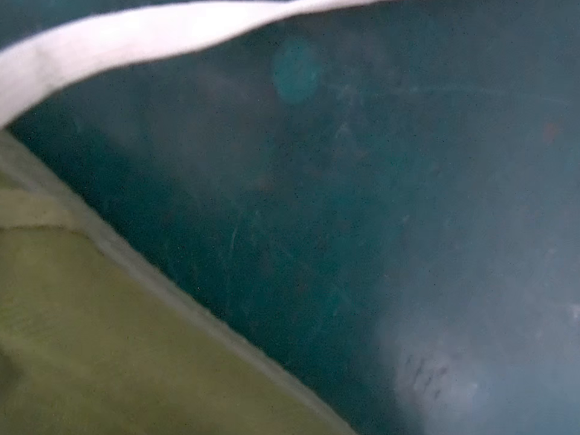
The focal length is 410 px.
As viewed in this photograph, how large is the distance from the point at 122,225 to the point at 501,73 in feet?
0.35

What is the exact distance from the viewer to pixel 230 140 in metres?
0.11

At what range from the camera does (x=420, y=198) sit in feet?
0.36

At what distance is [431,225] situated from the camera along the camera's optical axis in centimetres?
11.2

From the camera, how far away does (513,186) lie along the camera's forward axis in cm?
11.1

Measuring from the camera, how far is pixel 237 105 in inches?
4.20

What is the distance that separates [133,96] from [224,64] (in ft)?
0.08

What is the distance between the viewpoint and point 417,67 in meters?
0.11

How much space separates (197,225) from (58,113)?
46 mm

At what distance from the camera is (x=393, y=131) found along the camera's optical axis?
0.356ft

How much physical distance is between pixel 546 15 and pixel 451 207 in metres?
0.05

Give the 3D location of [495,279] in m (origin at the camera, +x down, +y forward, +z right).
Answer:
(0.016, 0.114, 0.057)

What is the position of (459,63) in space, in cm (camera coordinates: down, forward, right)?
(-3.7, 10.6, 4.3)

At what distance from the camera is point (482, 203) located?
11.1cm

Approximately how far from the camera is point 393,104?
0.352 feet

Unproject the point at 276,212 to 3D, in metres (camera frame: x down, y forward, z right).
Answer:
(-0.001, 0.111, -0.004)

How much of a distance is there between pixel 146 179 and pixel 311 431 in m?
0.07
